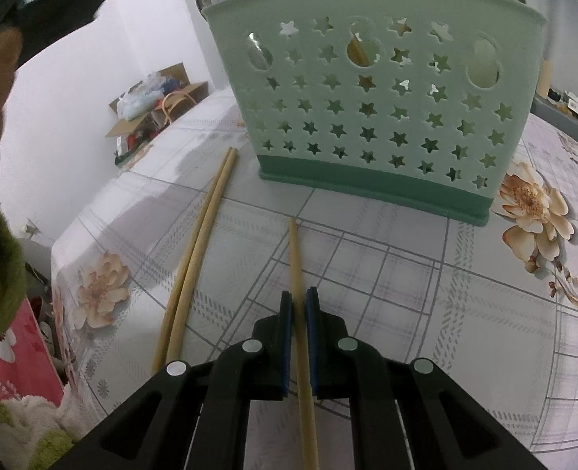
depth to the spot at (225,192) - 0.20 m
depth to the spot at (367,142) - 0.14 m
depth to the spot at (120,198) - 0.25 m
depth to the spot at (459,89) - 0.08 m
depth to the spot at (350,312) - 0.12 m
